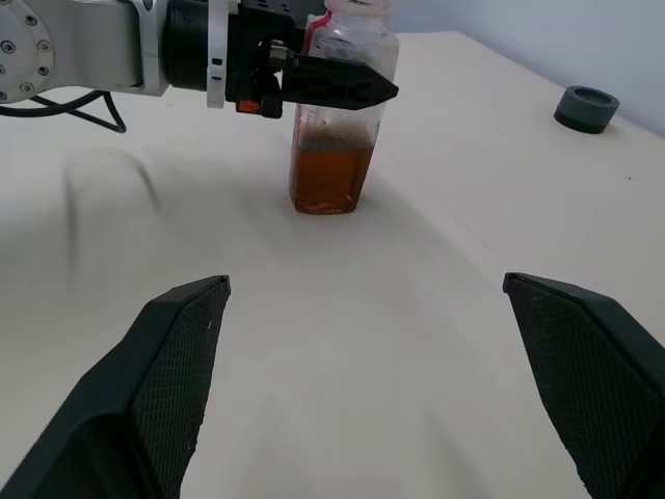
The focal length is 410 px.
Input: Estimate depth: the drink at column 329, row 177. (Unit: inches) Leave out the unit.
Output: 11.0
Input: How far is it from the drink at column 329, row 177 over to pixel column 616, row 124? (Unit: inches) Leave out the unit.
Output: 16.6
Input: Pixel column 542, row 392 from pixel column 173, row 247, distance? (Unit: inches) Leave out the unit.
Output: 8.6
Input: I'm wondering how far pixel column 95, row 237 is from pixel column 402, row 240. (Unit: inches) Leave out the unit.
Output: 7.7
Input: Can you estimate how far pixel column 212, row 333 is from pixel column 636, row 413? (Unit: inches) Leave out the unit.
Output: 3.1
